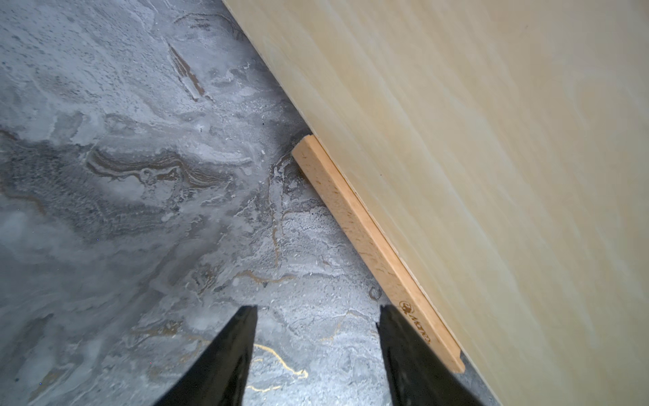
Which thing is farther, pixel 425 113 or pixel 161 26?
pixel 161 26

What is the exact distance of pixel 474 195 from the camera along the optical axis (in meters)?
0.13

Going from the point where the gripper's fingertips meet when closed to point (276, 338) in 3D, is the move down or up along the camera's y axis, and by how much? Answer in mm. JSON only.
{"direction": "down", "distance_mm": 50}

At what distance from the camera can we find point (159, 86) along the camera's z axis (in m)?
0.18

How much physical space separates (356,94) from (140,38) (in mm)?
178

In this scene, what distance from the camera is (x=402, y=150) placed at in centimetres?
14.1

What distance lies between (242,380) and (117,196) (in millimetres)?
137

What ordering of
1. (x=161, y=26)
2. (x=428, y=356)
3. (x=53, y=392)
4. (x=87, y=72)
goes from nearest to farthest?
(x=428, y=356) < (x=53, y=392) < (x=87, y=72) < (x=161, y=26)

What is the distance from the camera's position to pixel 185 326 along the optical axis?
146 millimetres

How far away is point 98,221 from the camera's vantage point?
14.1cm

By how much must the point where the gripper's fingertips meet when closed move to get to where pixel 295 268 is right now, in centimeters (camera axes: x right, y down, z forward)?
(-2.0, 0.8, 9.0)

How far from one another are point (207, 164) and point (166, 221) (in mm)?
48

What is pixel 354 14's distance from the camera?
0.413 ft

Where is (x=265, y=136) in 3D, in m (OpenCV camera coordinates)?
(-0.049, -0.047, 0.205)

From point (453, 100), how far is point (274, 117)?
0.15 metres

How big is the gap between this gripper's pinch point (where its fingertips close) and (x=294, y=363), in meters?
0.10

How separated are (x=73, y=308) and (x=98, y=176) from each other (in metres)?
0.07

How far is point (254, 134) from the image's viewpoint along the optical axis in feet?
0.66

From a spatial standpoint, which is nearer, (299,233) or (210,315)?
(210,315)

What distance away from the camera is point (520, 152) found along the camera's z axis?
4.57 inches

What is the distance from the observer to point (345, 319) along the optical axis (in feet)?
0.63

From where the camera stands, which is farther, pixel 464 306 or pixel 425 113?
pixel 464 306

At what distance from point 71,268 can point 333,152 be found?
170 mm

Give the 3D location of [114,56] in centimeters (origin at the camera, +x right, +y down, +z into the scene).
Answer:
(-15.3, -9.4, 16.8)

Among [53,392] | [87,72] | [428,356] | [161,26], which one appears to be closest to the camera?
[428,356]

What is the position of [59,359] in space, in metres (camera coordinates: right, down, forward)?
(-0.138, 0.083, 0.120)

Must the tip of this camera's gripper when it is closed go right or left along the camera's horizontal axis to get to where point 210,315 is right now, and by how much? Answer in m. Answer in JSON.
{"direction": "left", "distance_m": 0.074}
